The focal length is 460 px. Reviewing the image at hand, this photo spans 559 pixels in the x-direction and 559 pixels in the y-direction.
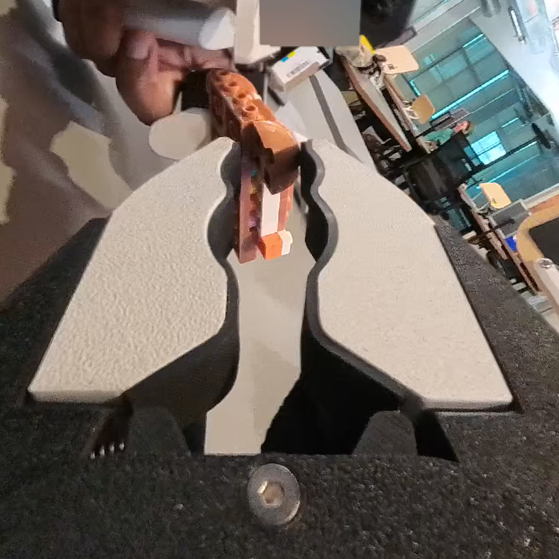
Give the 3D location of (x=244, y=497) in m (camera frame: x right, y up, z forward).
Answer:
(-0.004, -0.022, 0.057)

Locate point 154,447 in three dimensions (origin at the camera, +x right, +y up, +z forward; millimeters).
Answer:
(-16, -19, 63)

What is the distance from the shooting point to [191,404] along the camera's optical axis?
0.078 meters

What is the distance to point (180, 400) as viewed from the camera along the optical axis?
75 millimetres

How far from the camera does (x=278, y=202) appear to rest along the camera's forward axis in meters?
0.144

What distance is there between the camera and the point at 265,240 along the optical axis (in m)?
0.150

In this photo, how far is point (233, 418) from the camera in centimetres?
24.2

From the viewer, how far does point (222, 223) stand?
0.099 m

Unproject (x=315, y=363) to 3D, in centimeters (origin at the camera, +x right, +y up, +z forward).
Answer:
(0.6, -1.2, 7.8)

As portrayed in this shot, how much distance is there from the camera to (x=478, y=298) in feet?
0.270

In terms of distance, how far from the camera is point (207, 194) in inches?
3.97

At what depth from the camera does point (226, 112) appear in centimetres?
15.2
